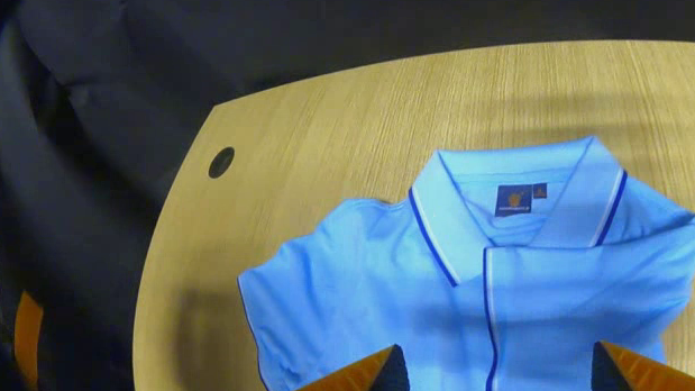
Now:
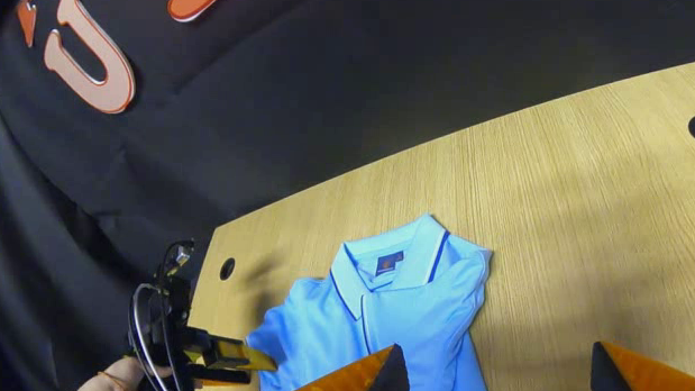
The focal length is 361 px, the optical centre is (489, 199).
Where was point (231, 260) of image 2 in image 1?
[229, 150]
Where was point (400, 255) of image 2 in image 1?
[541, 189]
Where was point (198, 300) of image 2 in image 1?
[173, 202]
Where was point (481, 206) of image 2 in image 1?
[670, 144]
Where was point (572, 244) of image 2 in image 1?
out of view
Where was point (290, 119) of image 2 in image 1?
out of view
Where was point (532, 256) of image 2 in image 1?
out of view
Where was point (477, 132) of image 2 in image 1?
[646, 46]
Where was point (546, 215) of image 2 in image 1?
out of view
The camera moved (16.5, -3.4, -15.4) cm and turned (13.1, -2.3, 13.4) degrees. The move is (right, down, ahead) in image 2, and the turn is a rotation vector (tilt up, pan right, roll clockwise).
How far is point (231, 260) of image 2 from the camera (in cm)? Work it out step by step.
In image 1: (229, 150)
Lens distortion: too large to triangulate
Depth ~ 57.6 cm
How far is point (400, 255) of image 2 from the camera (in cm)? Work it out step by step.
In image 1: (541, 189)
Lens distortion: too large to triangulate
Depth ~ 42.4 cm
